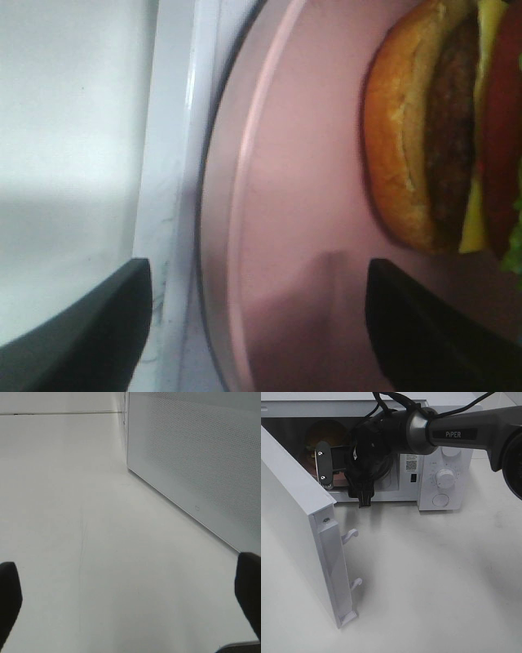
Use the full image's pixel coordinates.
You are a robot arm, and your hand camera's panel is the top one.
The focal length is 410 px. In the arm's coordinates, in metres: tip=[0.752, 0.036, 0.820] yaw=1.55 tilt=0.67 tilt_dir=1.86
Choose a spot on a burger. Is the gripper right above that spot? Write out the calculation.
Burger: pixel (444, 122)
Going straight down, the gripper lands at: (247, 278)
Offset right in the image ≈ 0.057 m
Offset up in the image ≈ 0.048 m
Image right, in the arm's axes = (cos(yaw), sin(yaw)) = (cos(1.55), sin(1.55)) = (0.021, 1.000)
Image up, in the arm's axes = (-sin(yaw), cos(yaw)) = (-1.000, 0.021)
Move = offset right * image right + offset up * image up = 0.057 * (0.021, 1.000) + 0.048 * (-1.000, 0.021) = (-0.047, 0.058) m
Target = tip + move = (0.752, 0.036) + (-0.047, 0.058) = (0.705, 0.094) m
Distance to move = sqrt((-0.047)^2 + 0.058^2) = 0.075 m
Lined up (within 0.02 m)? 0.075 >= 0.02, so no
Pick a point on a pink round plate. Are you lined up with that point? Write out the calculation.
Pink round plate: pixel (285, 205)
Going straight down, the gripper lands at: (247, 278)
Offset right in the image ≈ 0.018 m
Offset up in the image ≈ 0.020 m
Image right, in the arm's axes = (cos(yaw), sin(yaw)) = (cos(1.55), sin(1.55)) = (0.021, 1.000)
Image up, in the arm's axes = (-sin(yaw), cos(yaw)) = (-1.000, 0.021)
Move = offset right * image right + offset up * image up = 0.018 * (0.021, 1.000) + 0.020 * (-1.000, 0.021) = (-0.020, 0.018) m
Target = tip + move = (0.752, 0.036) + (-0.020, 0.018) = (0.732, 0.054) m
Distance to move = sqrt((-0.020)^2 + 0.018^2) = 0.027 m
Lined up (within 0.02 m)? 0.027 >= 0.02, so no
